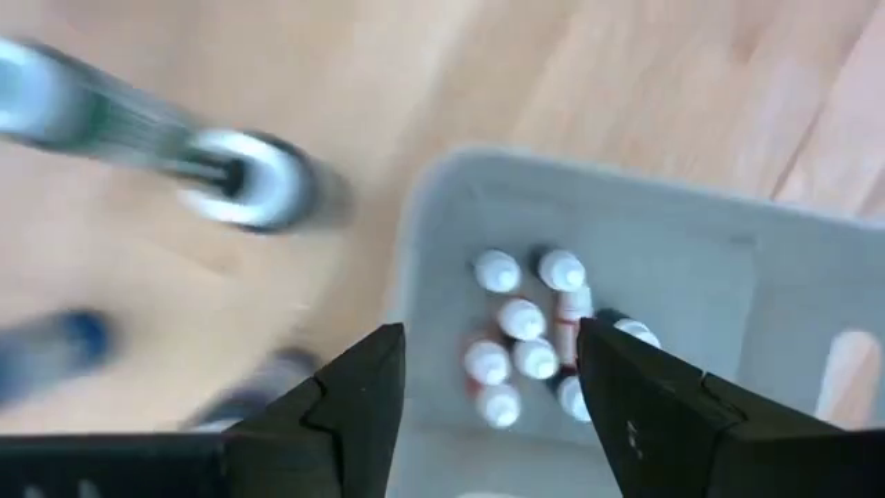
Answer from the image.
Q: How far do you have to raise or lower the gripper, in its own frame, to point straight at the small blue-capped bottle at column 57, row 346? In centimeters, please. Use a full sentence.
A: For the arm to point straight at the small blue-capped bottle at column 57, row 346, its up/down shift in the gripper's frame is 4.9 centimeters down.
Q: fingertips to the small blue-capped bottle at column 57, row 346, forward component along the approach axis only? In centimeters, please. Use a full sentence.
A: The approach depth from the fingertips to the small blue-capped bottle at column 57, row 346 is about 7.1 centimeters.
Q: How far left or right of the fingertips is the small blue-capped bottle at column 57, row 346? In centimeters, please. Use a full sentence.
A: The left/right displacement of the small blue-capped bottle at column 57, row 346 relative to the tool tip is 18.1 centimeters to the left.
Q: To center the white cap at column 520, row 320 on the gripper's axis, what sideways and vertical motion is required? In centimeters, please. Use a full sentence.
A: In the gripper's frame, pointing the fingers straight at the white cap at column 520, row 320 calls for a shift of 2.2 centimeters to the right and 3.8 centimeters down.
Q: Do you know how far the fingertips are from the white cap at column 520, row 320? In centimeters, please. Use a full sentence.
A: Measured from the fingertips, the white cap at column 520, row 320 is 8.9 centimeters away.
